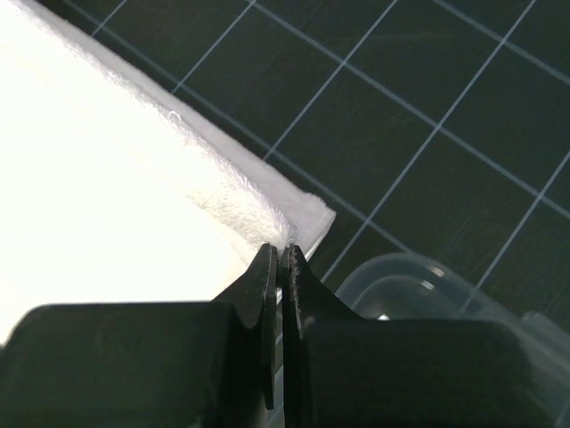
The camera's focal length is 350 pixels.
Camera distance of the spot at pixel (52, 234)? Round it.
29 cm

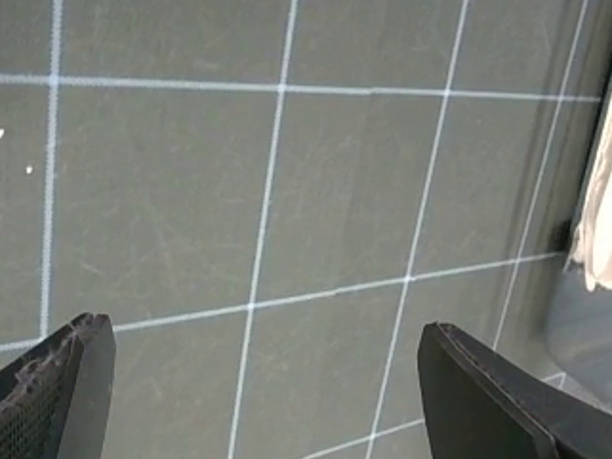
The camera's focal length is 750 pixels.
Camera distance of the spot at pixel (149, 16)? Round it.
29 cm

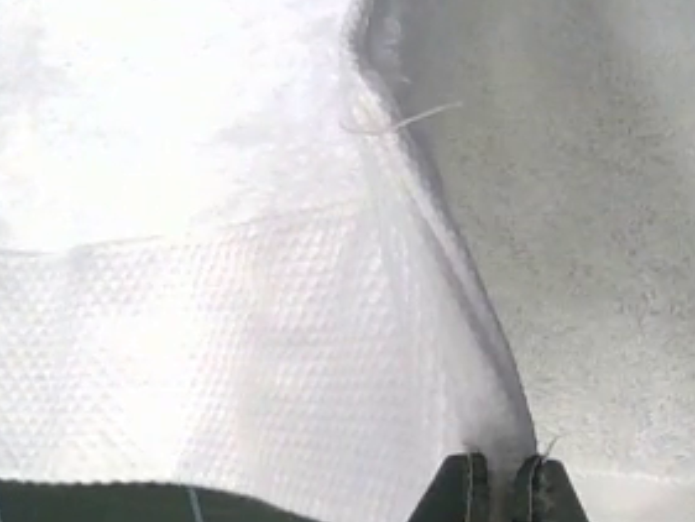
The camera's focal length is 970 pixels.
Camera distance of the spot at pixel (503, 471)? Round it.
14 cm

